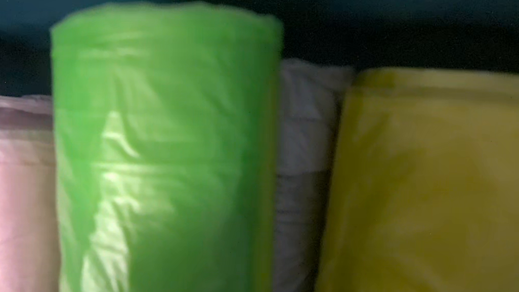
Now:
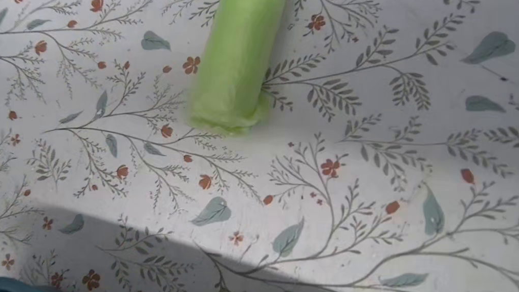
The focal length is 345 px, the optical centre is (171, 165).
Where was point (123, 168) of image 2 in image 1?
out of view
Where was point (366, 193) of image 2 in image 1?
out of view
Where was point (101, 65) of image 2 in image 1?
out of view
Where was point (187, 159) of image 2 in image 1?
out of view
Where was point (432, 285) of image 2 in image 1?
out of view
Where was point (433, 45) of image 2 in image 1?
out of view
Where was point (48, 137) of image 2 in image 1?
out of view
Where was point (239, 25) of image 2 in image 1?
out of view
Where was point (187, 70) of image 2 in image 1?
out of view
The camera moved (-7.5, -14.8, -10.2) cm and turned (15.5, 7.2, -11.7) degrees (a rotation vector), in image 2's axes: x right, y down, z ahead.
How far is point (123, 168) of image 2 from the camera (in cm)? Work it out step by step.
Same point in image 1: out of view, so can't triangulate
Depth ~ 31.7 cm
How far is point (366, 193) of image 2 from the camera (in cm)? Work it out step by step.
Same point in image 1: out of view, so can't triangulate
Depth ~ 25.2 cm
